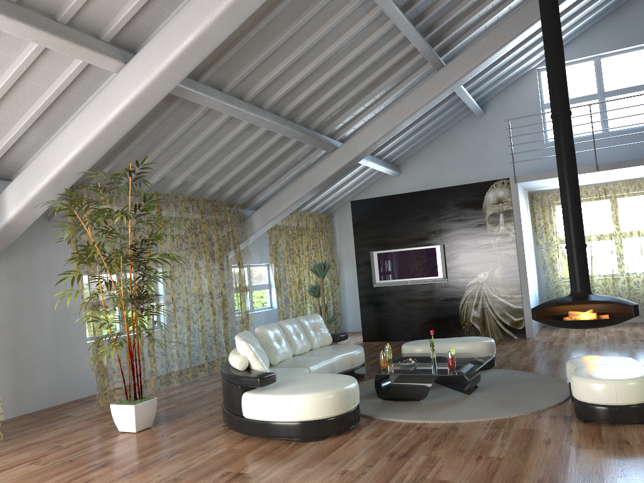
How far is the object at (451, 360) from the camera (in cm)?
522.8
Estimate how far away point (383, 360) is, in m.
5.498
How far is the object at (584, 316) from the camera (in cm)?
671.1
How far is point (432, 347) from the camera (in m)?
5.721
